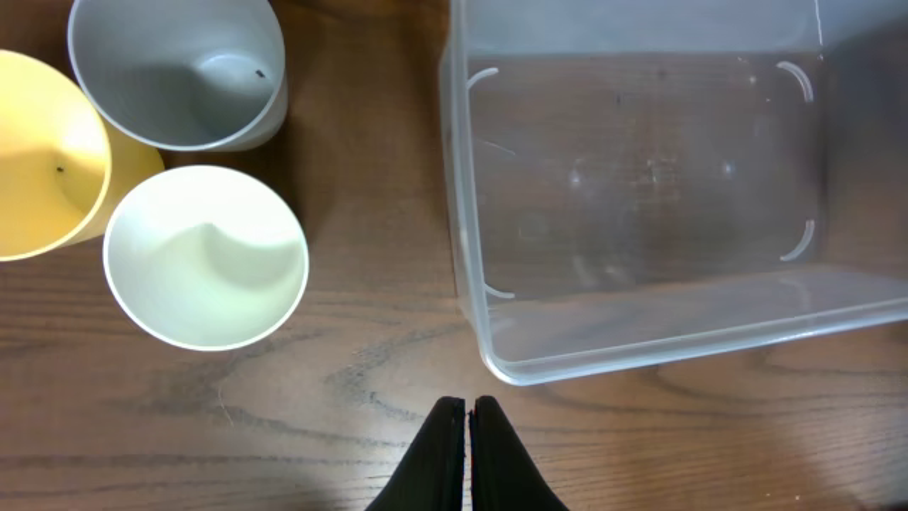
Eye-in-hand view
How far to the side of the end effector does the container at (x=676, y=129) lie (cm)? Close to 15 cm right.
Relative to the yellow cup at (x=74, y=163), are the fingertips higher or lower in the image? In the image, the fingertips appear lower than the yellow cup at (x=74, y=163).
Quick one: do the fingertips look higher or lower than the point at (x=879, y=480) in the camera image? In the camera image, the fingertips appear higher than the point at (x=879, y=480).
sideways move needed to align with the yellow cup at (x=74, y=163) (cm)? 20 cm left or so.
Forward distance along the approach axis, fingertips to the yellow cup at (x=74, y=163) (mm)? Roughly 166 mm ahead of the tips.
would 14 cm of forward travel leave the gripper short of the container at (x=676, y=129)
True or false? true
